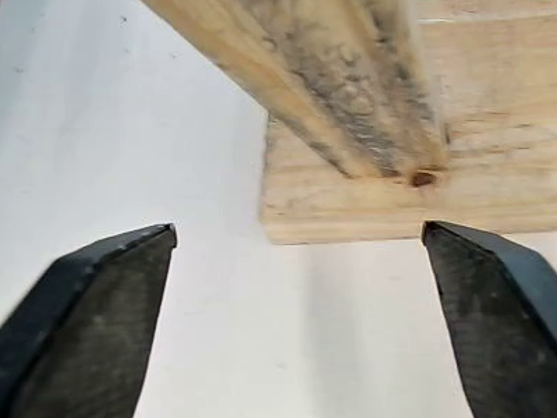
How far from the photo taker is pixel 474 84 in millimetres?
161

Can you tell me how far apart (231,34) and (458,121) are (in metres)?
0.105

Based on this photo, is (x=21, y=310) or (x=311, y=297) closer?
(x=21, y=310)

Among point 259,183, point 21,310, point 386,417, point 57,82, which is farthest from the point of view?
point 57,82

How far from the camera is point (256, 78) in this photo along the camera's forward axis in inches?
3.96

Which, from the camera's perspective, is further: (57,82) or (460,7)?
(57,82)

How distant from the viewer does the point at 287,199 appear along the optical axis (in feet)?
0.585

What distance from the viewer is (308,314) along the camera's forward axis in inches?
6.25

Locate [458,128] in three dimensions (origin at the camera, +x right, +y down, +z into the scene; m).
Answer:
(0.067, -0.030, 0.157)

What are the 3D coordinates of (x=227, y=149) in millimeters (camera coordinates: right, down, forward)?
(-24, -28, 204)

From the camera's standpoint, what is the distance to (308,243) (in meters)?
0.170

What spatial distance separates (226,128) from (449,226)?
0.470 ft

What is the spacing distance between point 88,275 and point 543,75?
163mm

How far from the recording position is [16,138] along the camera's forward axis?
25.4 centimetres

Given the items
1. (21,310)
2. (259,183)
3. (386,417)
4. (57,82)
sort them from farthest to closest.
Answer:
(57,82)
(259,183)
(386,417)
(21,310)

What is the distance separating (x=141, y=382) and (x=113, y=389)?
0.015 metres

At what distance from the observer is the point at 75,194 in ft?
0.729

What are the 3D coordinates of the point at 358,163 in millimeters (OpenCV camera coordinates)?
(29, -16, 151)

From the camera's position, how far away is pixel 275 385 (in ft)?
0.496

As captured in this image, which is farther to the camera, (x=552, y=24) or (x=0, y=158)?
(x=0, y=158)

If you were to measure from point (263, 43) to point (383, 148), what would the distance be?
0.203 feet

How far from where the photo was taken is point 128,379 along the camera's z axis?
3.00 inches

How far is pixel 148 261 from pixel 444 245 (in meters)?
0.061
